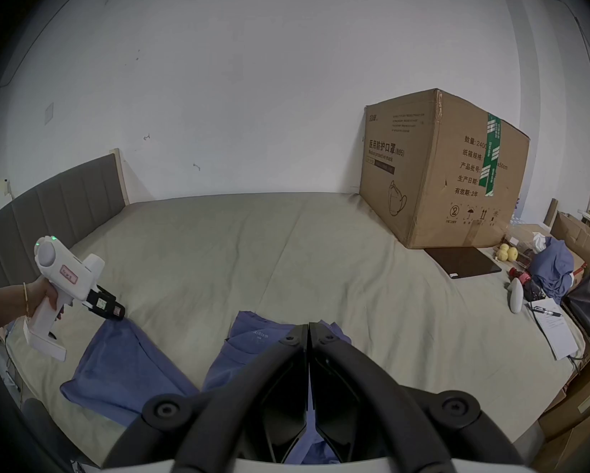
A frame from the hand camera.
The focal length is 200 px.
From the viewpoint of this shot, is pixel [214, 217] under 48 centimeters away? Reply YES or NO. NO.
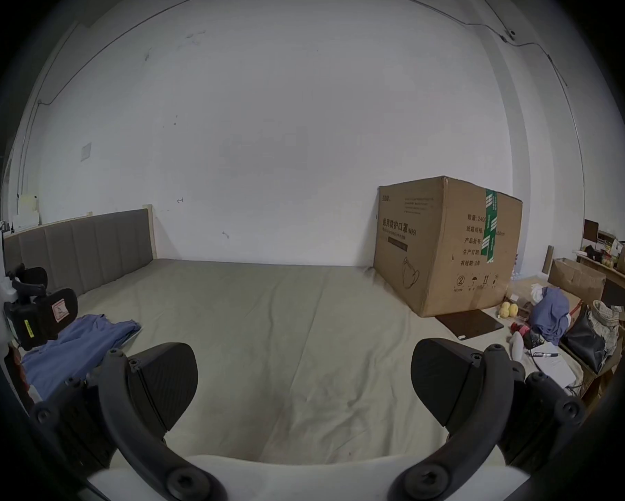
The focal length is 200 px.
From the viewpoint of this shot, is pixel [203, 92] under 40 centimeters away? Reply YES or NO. NO.
